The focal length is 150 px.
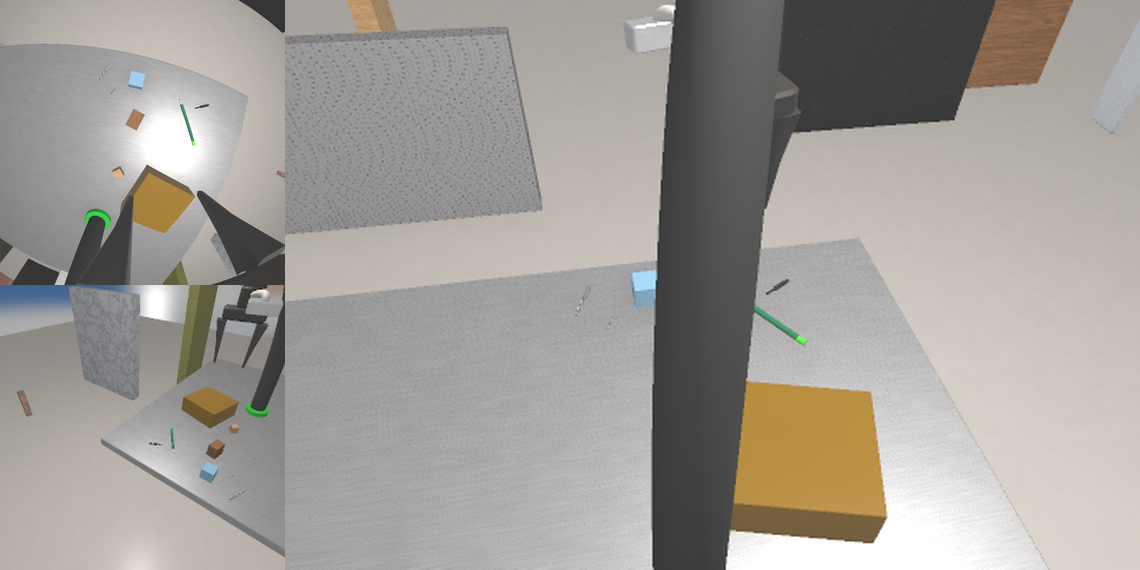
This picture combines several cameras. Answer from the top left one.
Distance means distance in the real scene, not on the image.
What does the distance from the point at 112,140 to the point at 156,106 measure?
0.153 m

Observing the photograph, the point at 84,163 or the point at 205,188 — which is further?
the point at 205,188

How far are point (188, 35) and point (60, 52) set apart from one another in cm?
111.3

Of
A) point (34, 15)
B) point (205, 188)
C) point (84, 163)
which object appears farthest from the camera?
point (34, 15)

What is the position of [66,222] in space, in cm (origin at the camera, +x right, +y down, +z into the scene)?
(-28.0, 30.3, 46.4)

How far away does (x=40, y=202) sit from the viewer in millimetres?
446

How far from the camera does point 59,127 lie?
40.4 centimetres

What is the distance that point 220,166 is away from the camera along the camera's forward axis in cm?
45.1

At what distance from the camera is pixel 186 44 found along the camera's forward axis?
3.398ft

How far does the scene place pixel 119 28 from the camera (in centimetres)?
98.6

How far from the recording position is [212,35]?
102.4cm

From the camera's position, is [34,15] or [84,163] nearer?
[84,163]

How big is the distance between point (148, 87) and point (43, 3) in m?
1.723

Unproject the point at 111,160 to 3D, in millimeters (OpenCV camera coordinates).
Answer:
(-89, 52, 429)

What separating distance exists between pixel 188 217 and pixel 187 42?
48.80 inches

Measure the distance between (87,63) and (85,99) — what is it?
0.358ft

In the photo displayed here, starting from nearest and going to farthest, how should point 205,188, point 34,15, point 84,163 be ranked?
point 84,163 < point 205,188 < point 34,15

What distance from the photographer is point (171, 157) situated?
436 millimetres

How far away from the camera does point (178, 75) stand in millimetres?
395

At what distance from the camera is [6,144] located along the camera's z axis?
40.1 centimetres

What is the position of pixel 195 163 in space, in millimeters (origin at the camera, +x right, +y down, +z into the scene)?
(163, 65, 444)

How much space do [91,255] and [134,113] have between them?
362mm
